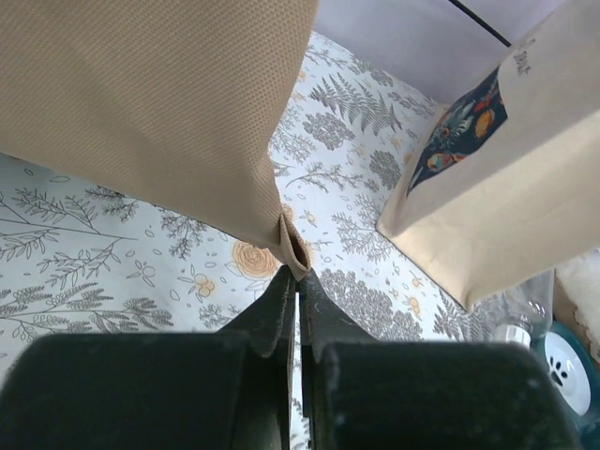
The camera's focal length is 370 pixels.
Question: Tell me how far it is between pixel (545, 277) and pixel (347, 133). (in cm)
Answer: About 28.1 cm.

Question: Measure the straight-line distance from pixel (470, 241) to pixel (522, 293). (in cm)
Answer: Close to 8.4 cm.

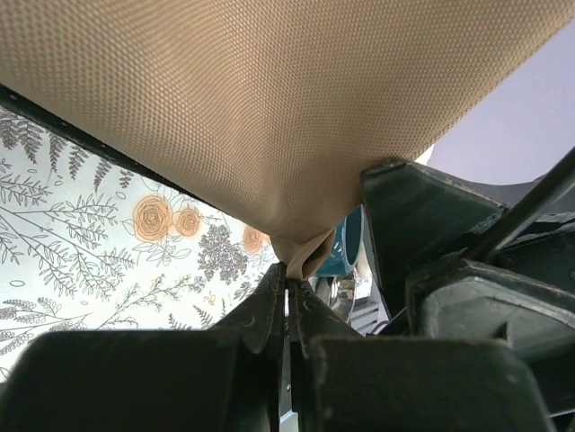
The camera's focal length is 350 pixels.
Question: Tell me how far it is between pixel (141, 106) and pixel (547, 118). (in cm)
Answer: About 90.1 cm.

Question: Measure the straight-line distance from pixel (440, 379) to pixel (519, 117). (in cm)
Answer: Close to 92.6 cm.

